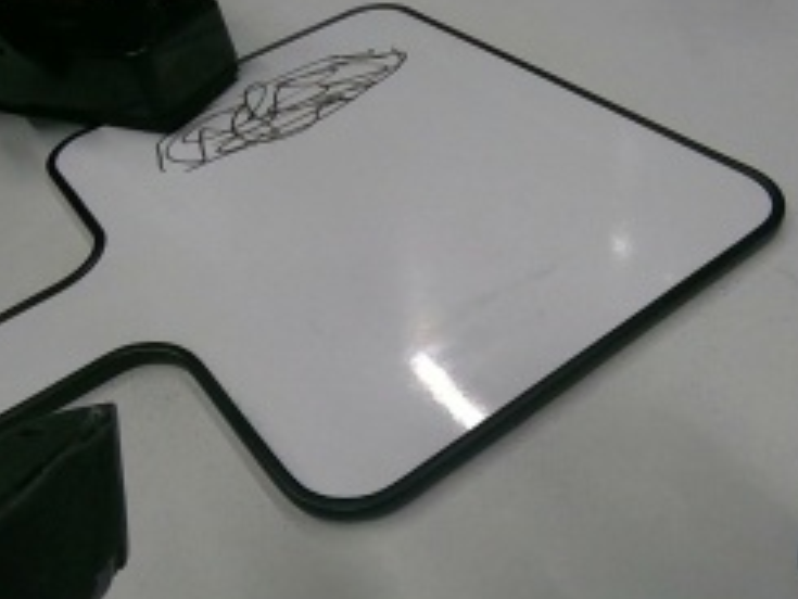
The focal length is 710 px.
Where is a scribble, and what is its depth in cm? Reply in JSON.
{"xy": [291, 102], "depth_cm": 26.5}
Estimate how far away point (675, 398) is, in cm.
16.5
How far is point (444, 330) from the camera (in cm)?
18.3
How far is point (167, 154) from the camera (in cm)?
25.3
